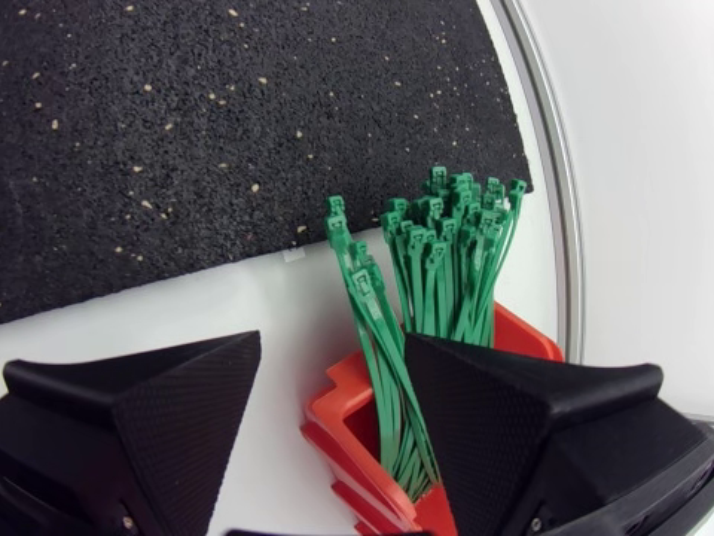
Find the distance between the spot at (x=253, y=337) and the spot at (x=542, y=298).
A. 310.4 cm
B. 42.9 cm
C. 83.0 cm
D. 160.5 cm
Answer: B. 42.9 cm
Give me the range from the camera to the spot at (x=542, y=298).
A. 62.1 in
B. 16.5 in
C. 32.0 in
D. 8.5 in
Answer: B. 16.5 in
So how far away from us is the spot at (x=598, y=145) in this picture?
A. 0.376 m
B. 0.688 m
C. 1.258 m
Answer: A. 0.376 m
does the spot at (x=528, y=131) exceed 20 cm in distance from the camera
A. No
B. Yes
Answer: B. Yes
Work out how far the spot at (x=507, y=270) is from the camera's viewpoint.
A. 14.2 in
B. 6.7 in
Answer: A. 14.2 in
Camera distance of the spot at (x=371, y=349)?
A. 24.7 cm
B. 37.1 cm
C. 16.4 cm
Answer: C. 16.4 cm
